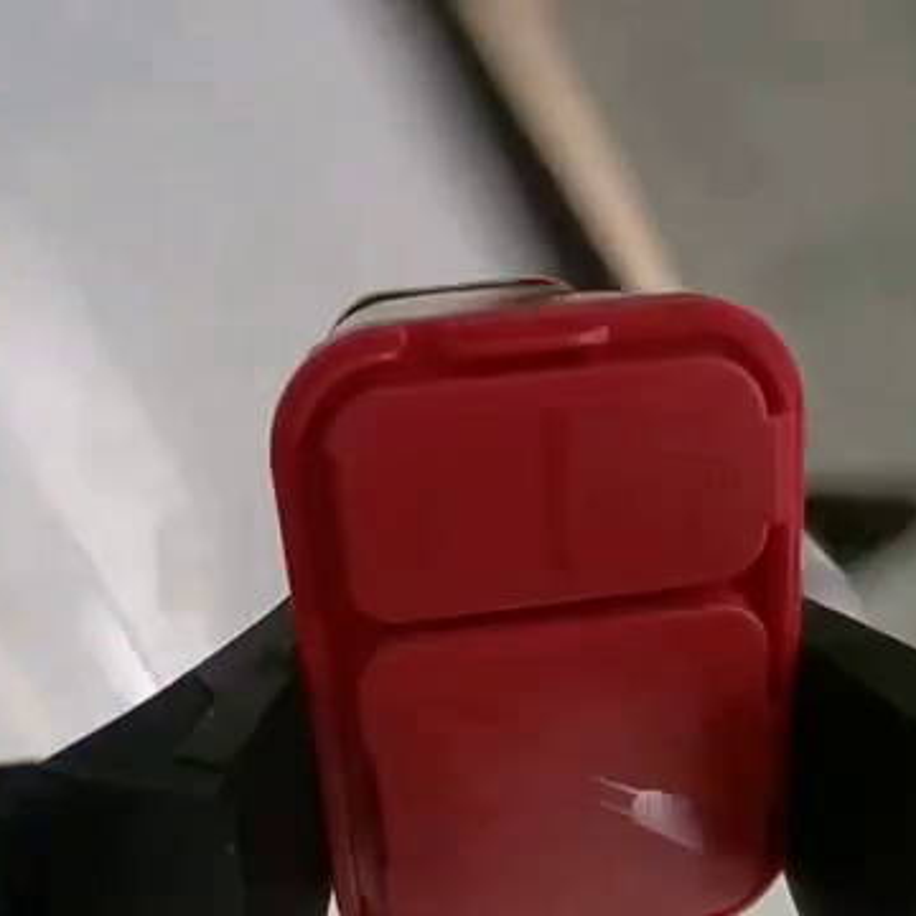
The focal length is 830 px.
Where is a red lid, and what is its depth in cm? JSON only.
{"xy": [540, 454], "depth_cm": 6.7}
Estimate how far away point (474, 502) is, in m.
0.068
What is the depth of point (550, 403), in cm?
6.7
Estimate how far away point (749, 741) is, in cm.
7.5
